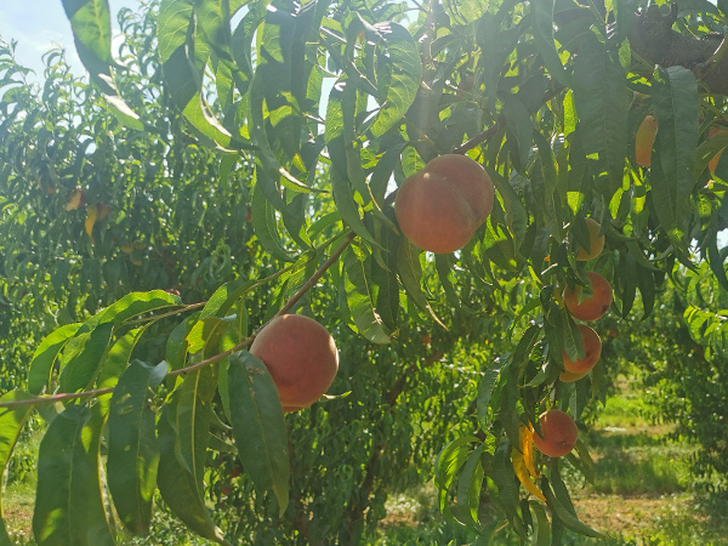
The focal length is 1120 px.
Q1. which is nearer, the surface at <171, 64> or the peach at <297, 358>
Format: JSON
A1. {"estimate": "surface at <171, 64>"}

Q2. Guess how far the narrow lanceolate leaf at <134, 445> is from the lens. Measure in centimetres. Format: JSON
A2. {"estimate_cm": 77}

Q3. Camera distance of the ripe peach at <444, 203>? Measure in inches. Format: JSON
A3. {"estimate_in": 35}

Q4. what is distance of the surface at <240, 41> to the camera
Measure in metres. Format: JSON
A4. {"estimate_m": 0.82}

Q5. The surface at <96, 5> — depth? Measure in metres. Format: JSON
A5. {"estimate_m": 0.73}

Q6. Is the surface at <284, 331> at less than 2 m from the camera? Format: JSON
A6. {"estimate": true}

